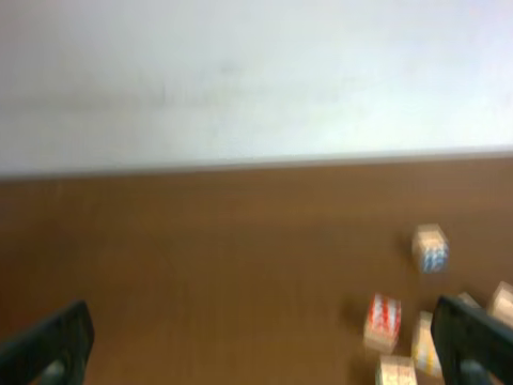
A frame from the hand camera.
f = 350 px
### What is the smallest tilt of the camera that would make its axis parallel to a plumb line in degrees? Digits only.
49

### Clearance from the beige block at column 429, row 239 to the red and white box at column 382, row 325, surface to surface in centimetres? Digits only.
6.2

